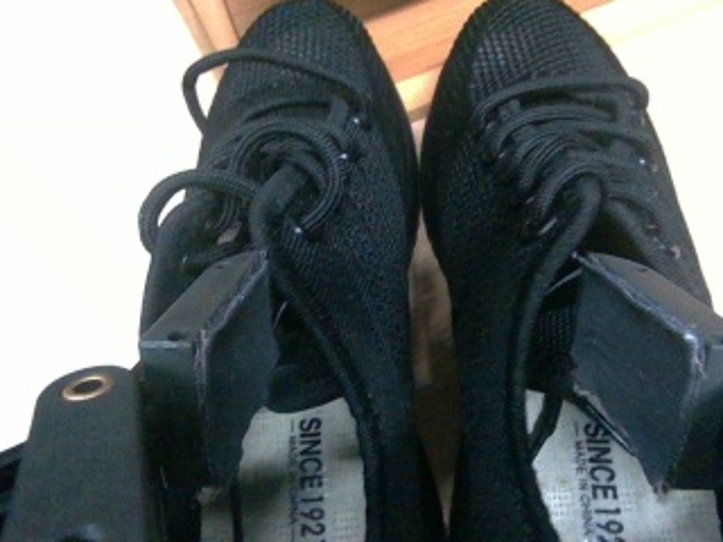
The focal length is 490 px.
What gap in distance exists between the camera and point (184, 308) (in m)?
0.078

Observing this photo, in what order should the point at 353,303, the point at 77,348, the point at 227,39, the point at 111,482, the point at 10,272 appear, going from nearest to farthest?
the point at 111,482 < the point at 353,303 < the point at 77,348 < the point at 10,272 < the point at 227,39

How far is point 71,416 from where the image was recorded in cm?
6.3

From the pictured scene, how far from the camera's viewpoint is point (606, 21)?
0.861ft

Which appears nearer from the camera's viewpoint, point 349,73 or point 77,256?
point 349,73

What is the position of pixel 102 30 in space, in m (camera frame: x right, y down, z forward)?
(-0.169, -0.158, 0.326)

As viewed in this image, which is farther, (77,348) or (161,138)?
(161,138)

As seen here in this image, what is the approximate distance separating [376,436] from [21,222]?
254mm

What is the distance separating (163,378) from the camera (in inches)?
2.77

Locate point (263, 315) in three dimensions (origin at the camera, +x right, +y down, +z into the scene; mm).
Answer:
(-18, 8, 93)

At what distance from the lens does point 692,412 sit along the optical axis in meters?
0.068

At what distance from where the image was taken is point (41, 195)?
0.278 m

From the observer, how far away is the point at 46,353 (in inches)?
9.35

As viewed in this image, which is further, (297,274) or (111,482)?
(297,274)

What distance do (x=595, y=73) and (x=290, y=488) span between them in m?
0.173

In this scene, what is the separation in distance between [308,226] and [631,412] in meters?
0.075

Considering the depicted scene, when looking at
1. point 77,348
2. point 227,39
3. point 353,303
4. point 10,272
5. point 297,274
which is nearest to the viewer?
point 297,274

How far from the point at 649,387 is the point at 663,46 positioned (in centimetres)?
25.5

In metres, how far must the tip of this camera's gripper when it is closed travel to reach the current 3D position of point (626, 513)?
0.095

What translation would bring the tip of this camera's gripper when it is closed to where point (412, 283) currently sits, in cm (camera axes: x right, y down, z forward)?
(0.9, -0.2, 10.9)

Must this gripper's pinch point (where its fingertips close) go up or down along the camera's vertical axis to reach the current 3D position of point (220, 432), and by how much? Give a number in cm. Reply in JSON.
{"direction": "down", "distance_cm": 1.7}

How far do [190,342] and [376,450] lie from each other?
0.061 m

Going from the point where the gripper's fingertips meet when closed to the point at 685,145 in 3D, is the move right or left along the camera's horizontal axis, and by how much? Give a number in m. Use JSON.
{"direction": "right", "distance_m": 0.143}

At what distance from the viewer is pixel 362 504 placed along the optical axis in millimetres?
158

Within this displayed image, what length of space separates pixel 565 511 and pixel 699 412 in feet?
0.312

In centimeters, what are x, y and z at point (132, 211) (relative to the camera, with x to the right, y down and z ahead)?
(-12.1, -3.2, 26.4)

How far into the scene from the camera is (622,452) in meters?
0.147
